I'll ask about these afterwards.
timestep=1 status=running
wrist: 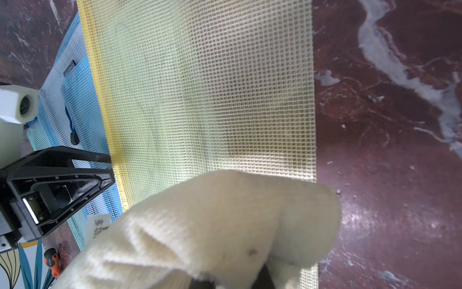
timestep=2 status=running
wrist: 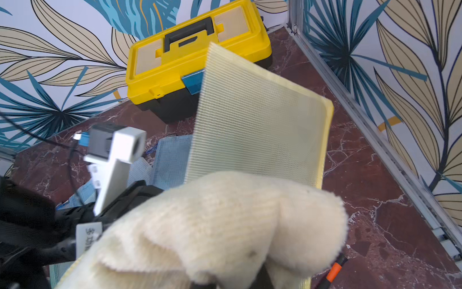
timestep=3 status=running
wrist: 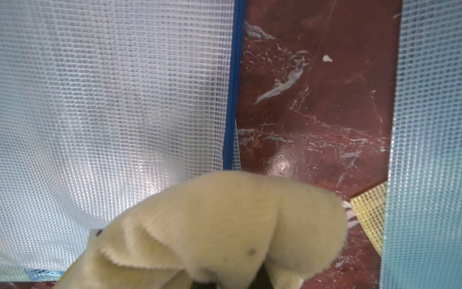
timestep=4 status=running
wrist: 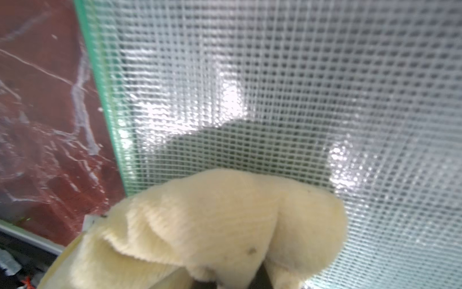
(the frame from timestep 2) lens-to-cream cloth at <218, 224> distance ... 7.2 cm
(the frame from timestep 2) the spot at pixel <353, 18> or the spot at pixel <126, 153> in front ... the spot at pixel <126, 153>
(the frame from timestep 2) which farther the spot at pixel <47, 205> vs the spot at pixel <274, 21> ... the spot at pixel <274, 21>
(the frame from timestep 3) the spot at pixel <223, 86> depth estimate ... 12.5 cm
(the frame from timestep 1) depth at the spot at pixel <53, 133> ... 35.3 cm
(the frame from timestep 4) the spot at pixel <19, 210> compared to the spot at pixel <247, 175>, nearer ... the spot at pixel <247, 175>
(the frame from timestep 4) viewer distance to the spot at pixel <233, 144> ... 9.0 cm
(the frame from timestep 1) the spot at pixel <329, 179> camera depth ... 14.0 cm
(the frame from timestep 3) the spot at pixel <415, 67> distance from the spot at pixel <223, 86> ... 11.2 cm
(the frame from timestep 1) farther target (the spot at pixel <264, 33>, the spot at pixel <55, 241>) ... the spot at pixel <55, 241>
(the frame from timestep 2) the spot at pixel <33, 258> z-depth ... 22.0 cm
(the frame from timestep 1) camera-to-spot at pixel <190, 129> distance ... 19.0 cm
